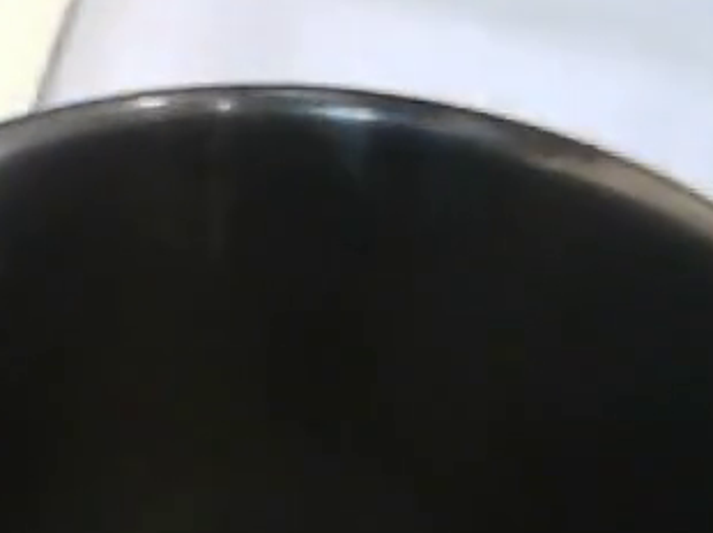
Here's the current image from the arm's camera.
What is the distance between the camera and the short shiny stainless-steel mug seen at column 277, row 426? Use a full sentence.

Along the camera's viewing axis, the short shiny stainless-steel mug seen at column 277, row 426 is 5.2 inches out.

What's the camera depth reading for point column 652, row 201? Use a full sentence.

From the lens, point column 652, row 201 is about 4.3 inches away.

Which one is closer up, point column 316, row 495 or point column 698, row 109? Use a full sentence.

Between point column 316, row 495 and point column 698, row 109, the one more in the foreground is point column 316, row 495.

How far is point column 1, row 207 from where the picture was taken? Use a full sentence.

From the lens, point column 1, row 207 is about 4.4 inches away.

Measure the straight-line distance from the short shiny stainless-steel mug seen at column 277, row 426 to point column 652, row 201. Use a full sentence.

The real-world distance between the short shiny stainless-steel mug seen at column 277, row 426 and point column 652, row 201 is approximately 1.9 inches.

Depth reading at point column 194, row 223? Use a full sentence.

Point column 194, row 223 is at a depth of 4.7 inches.

